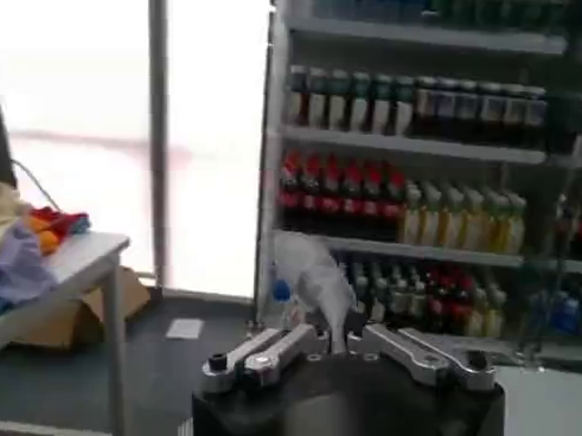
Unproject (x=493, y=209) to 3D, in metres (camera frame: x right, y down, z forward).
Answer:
(0.697, -0.030, 1.305)

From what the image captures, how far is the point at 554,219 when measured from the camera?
1178mm

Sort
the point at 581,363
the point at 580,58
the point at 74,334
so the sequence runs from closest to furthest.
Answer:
the point at 580,58
the point at 581,363
the point at 74,334

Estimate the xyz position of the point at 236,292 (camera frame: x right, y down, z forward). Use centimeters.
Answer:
(-29.5, 40.5, 215.3)

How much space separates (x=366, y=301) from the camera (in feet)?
4.64

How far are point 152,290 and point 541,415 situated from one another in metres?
1.99

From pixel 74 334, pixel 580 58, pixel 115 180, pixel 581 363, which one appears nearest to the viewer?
pixel 580 58

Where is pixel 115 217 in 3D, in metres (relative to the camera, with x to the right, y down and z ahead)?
(-0.927, -0.002, 2.120)

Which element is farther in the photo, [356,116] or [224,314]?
[224,314]

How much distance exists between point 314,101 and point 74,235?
31.80 inches

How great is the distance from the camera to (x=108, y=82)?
1.94 m

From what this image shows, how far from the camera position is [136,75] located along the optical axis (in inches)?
75.36

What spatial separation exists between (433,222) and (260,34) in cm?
115.2

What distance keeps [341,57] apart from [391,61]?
0.19m

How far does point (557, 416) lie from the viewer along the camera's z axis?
510mm

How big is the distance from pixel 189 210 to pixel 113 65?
0.77 metres

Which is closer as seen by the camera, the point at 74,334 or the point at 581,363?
the point at 581,363

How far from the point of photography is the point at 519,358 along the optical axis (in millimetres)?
1329

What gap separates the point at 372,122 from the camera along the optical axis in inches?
51.09

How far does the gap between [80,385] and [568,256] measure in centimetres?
187.9

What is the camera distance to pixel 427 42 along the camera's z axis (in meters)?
1.19

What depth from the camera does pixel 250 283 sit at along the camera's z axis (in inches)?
83.93

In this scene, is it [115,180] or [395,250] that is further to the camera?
[115,180]
